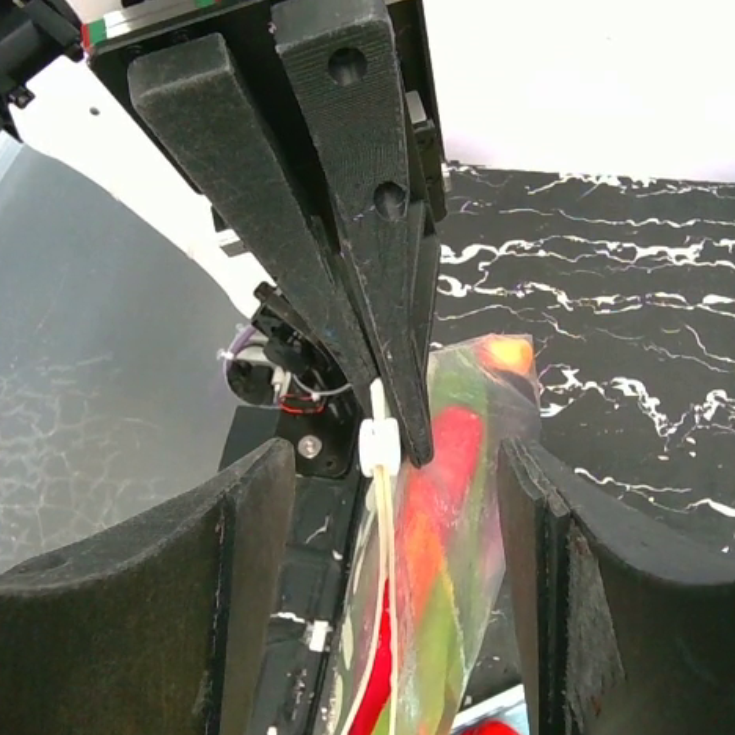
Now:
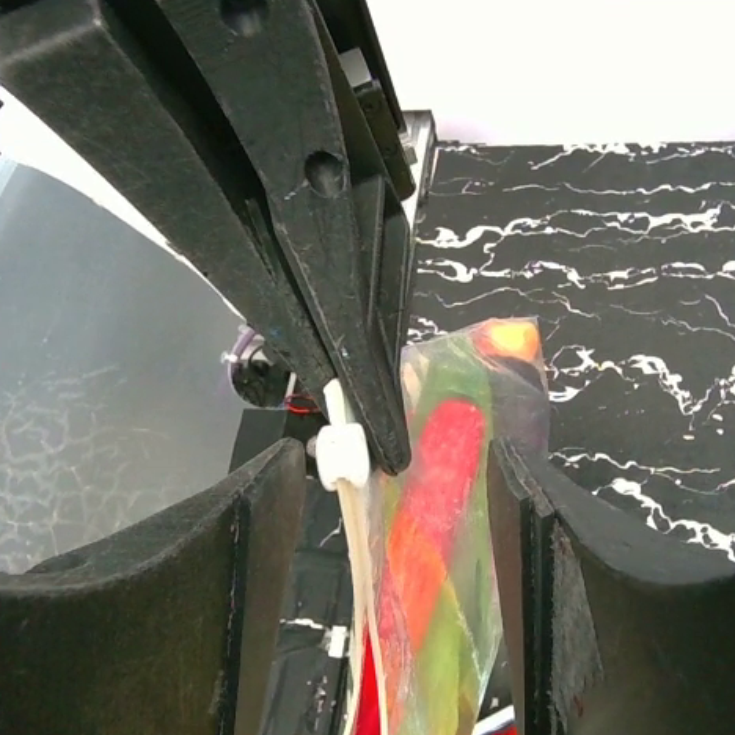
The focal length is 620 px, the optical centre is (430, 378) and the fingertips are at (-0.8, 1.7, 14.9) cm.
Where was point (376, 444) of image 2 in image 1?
[408, 438]
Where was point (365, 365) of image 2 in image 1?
[405, 367]
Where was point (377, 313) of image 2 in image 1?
[410, 322]
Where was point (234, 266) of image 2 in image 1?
[301, 273]
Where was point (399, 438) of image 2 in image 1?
[427, 435]
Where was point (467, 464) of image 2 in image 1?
[466, 467]
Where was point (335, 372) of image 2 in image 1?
[378, 372]
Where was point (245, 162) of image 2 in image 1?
[323, 186]
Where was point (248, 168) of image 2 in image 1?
[323, 191]
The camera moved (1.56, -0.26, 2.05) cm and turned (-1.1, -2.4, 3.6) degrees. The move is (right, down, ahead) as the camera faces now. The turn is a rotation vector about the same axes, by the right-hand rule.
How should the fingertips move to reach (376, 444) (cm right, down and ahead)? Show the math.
Same point in image 1: (408, 438)
Lens distortion: small
With the camera's turn undone = (408, 438) rotated by (1.1, 2.4, -3.6) degrees = (437, 426)
Shift in x = 437 - 376 = 61 px
Pixels from centre = 437 - 430 = 7 px
Depth = (focal length × move right - pixels from centre × move ahead) / shift = (620 × 1.56 - 7 × 2.05) / 61 = (967.2 - 14.35) / 61 = 952.85 / 61 = 15.6 cm
Right of the camera = (x - centre x) × depth / focal length = (376 - 430) × 15.6 / 620 = -1.4 cm
Down from the camera = (y - centre y) × depth / focal length = (444 - 378) × 15.6 / 620 = 1.7 cm
From the fingertips = (right, down, depth) - fingertips = (-1.4, 1.7, 15.6) - (-0.8, 1.7, 14.9) = (-0.6, 0.0, 0.7) cm
Between the fingers? yes
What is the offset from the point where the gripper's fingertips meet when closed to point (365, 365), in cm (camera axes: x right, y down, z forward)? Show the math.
Same point in image 1: (405, 367)
Lens distortion: small
With the camera's turn undone = (405, 367) rotated by (1.1, 2.4, -3.6) degrees = (430, 356)
Shift in x = 430 - 365 = 65 px
Pixels from centre = 430 - 430 = 0 px
Depth = (focal length × move right - pixels from centre × move ahead) / shift = (620 × 1.56 - 0 × 2.05) / 65 = (967.2 - 0) / 65 = 967.2 / 65 = 14.9 cm
Right of the camera = (x - centre x) × depth / focal length = (365 - 430) × 14.9 / 620 = -1.6 cm
Down from the camera = (y - centre y) × depth / focal length = (365 - 378) × 14.9 / 620 = -0.3 cm
From the fingertips = (right, down, depth) - fingertips = (-1.6, -0.3, 14.9) - (-0.8, 1.7, 14.9) = (-0.8, -2.0, 0.0) cm
Between the fingers? no
